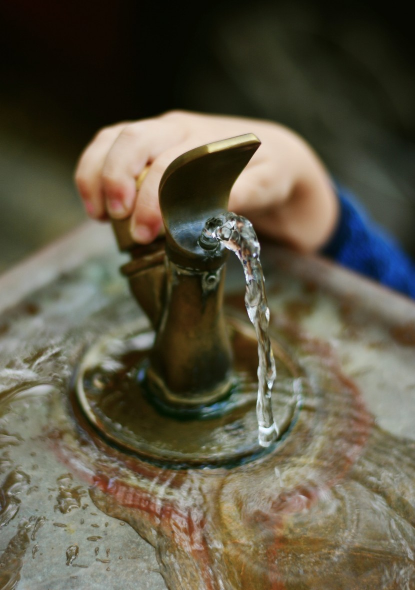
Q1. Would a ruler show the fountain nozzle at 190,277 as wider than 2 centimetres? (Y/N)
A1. Y

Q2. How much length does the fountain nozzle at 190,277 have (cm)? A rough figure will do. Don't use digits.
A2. nine centimetres

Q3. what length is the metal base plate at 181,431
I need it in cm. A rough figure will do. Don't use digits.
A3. eight centimetres

